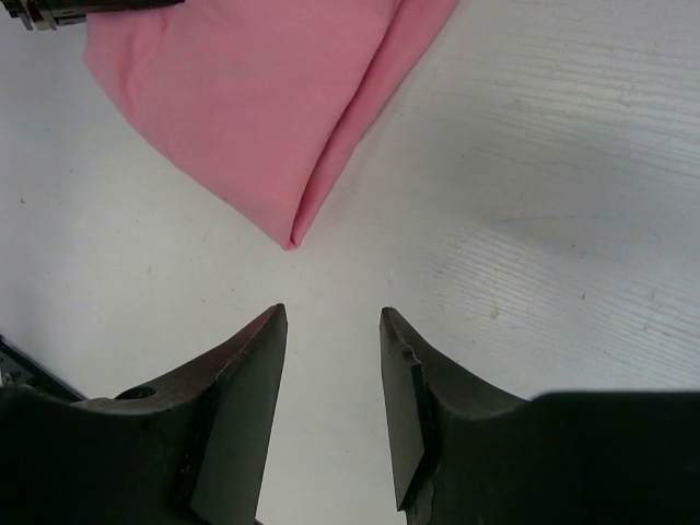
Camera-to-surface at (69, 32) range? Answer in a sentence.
The surface at (69, 32) lies at roughly 35.4 centimetres from the camera.

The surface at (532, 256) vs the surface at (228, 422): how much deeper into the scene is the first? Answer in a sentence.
The distance from the camera to the surface at (532, 256) minus the distance to the surface at (228, 422) comes out to 14.8 centimetres.

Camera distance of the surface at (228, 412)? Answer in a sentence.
In camera coordinates, the surface at (228, 412) has a depth of 8.0 centimetres.

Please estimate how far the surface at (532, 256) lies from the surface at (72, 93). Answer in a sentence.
In the real scene, the surface at (532, 256) and the surface at (72, 93) are separated by 40.0 centimetres, point to point.

